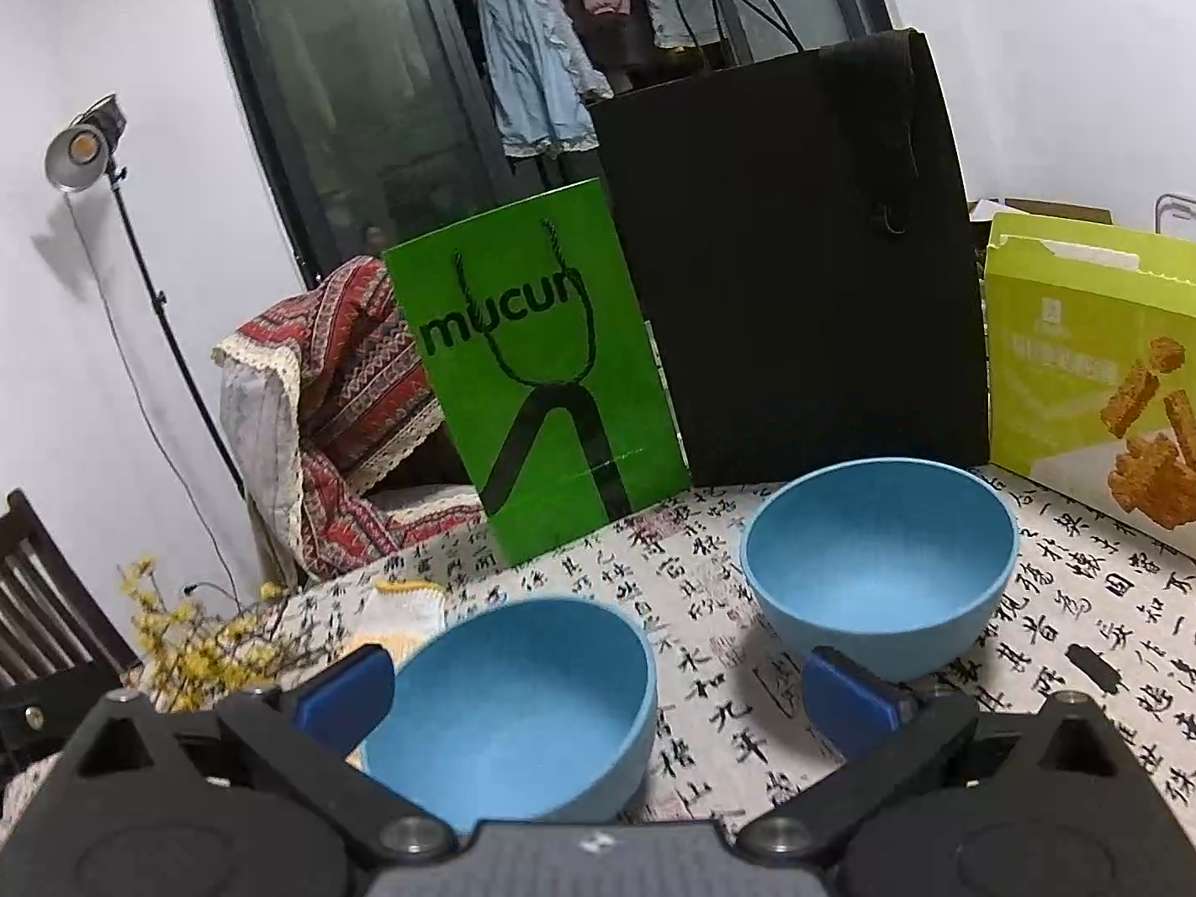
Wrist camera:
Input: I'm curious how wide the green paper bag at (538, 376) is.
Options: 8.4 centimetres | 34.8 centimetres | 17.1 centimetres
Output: 17.1 centimetres
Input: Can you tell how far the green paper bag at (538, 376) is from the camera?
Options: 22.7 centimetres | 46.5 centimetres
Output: 46.5 centimetres
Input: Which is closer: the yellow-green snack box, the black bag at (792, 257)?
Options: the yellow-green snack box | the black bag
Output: the yellow-green snack box
